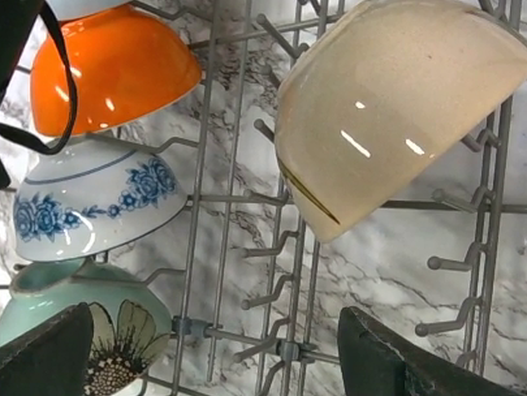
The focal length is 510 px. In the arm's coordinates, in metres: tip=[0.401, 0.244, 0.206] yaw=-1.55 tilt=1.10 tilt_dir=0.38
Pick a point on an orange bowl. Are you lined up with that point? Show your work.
Orange bowl: at (133, 65)
Spot straight below the gripper: (403, 313)
Gap right in the image ≈ -0.117 m
Gap up in the image ≈ 0.146 m
Image right, in the arm's axes = (cos(yaw), sin(yaw)) = (cos(-1.55), sin(-1.55)) = (0.021, -1.000)
Image up, in the arm's axes = (-sin(yaw), cos(yaw)) = (1.000, 0.021)
Move = gap right · image right + gap up · image up = -0.117 · (0.021, -1.000) + 0.146 · (1.000, 0.021) = (0.144, 0.120) m
Goal = tip + move = (0.401, 0.244) + (0.144, 0.120) = (0.545, 0.364) m
Distance to move = √(0.144² + 0.120²) = 0.187 m
Lined up (within 0.02 m)? 0.187 ≥ 0.02, so no
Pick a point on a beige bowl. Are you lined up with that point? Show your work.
Beige bowl: at (411, 70)
Spot straight below the gripper: (403, 313)
Gap right in the image ≈ 0.048 m
Gap up in the image ≈ 0.083 m
Image right, in the arm's axes = (cos(yaw), sin(yaw)) = (cos(-1.55), sin(-1.55)) = (0.021, -1.000)
Image up, in the arm's axes = (-sin(yaw), cos(yaw)) = (1.000, 0.021)
Move = gap right · image right + gap up · image up = 0.048 · (0.021, -1.000) + 0.083 · (1.000, 0.021) = (0.084, -0.046) m
Goal = tip + move = (0.401, 0.244) + (0.084, -0.046) = (0.485, 0.198) m
Distance to move = √(0.084² + (-0.046)²) = 0.096 m
Lined up (within 0.02 m)? 0.096 ≥ 0.02, so no
